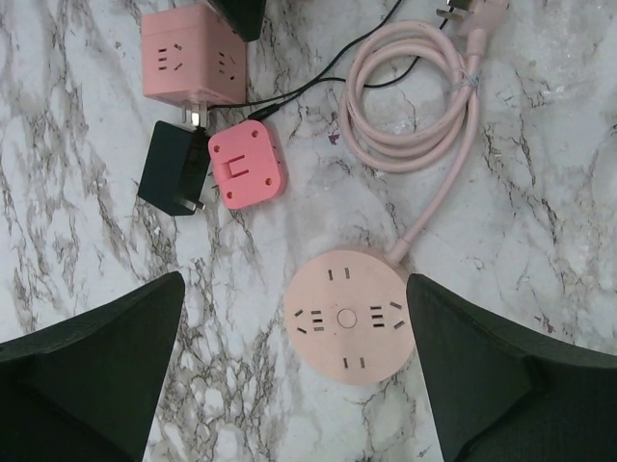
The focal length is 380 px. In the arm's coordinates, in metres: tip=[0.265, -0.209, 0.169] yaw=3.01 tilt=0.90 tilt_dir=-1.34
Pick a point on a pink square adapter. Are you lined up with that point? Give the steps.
Pink square adapter: pixel (194, 57)
Where the gripper would land, going straight down: (375, 253)
Error right in the picture: about -0.120 m
Error up in the picture: about 0.139 m
Picture right, in the arm's axes = (cos(yaw), sin(yaw)) = (cos(3.01), sin(3.01)) = (-0.991, 0.131)
Picture up, in the arm's axes = (-sin(yaw), cos(yaw)) = (-0.131, -0.991)
Move = error right * picture right + error up * picture up = -0.120 * (-0.991, 0.131) + 0.139 * (-0.131, -0.991) = (0.101, -0.153) m
Target = tip + move = (0.265, -0.209) + (0.101, -0.153) = (0.366, -0.362) m
Length of the move = sqrt(0.101^2 + (-0.153)^2) = 0.183 m
Lined up (within 0.02 m)? 0.183 >= 0.02, so no
